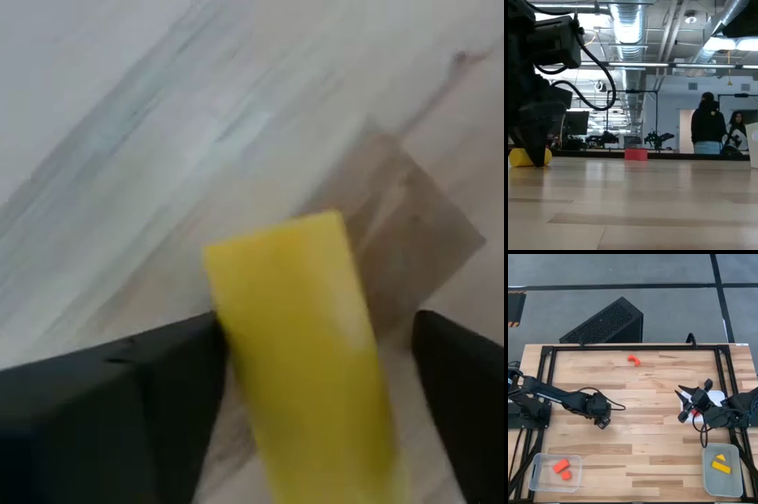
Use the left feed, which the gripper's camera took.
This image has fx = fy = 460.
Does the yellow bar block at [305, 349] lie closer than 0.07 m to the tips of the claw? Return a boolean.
True

